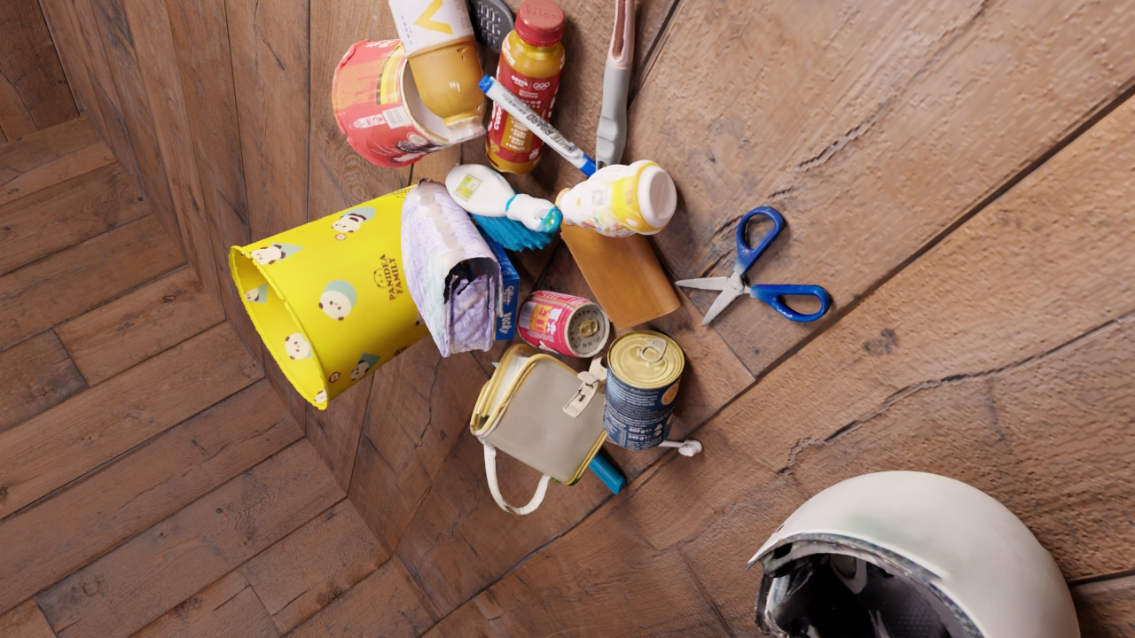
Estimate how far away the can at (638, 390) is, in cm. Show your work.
Edges: (653, 331), (626, 449)
True size ≈ 12.5 cm
Size in the image = sqrt((653 - 626)^2 + (449 - 331)^2) = 121 px
Focal length ≈ 810 px
Distance = focal length * true size / size in the image = 810 * 12.5 / 121 = 83.7 cm
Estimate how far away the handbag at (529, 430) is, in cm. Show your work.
Edges: (520, 343), (520, 516)
True size ≈ 19.9 cm
Size in the image = 516 - 343 = 173 px
Distance = focal length * true size / size in the image = 810 * 19.9 / 173 = 93.2 cm
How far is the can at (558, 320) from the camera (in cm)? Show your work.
Edges: (518, 313), (609, 336)
True size ≈ 10.3 cm
Size in the image = sqrt((609 - 518)^2 + (336 - 313)^2) = 94 px
Distance = focal length * true size / size in the image = 810 * 10.3 / 94 = 88.8 cm
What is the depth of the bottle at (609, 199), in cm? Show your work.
Edges: (555, 204), (677, 195)
True size ≈ 10.7 cm
Size in the image = sqrt((677 - 555)^2 + (204 - 195)^2) = 122 px
Distance = focal length * true size / size in the image = 810 * 10.7 / 122 = 71.0 cm
